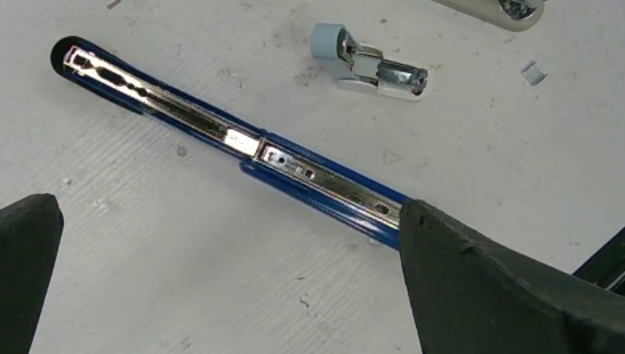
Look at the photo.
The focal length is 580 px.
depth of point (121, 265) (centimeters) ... 37.3
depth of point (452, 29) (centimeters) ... 41.5
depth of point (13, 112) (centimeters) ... 35.9
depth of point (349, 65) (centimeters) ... 36.8
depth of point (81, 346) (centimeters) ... 36.9
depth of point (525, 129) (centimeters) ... 42.5
